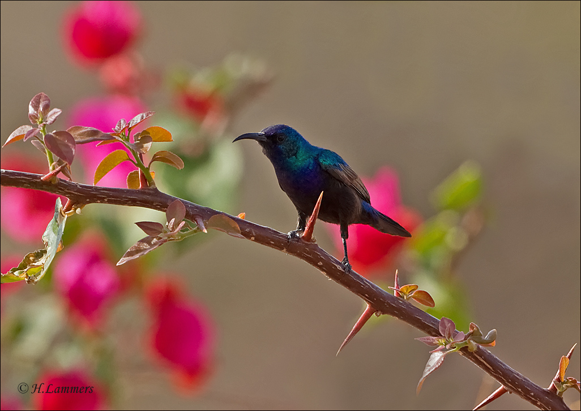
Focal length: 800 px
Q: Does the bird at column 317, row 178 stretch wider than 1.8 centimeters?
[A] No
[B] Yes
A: B
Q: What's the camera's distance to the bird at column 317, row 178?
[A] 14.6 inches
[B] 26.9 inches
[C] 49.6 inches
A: A
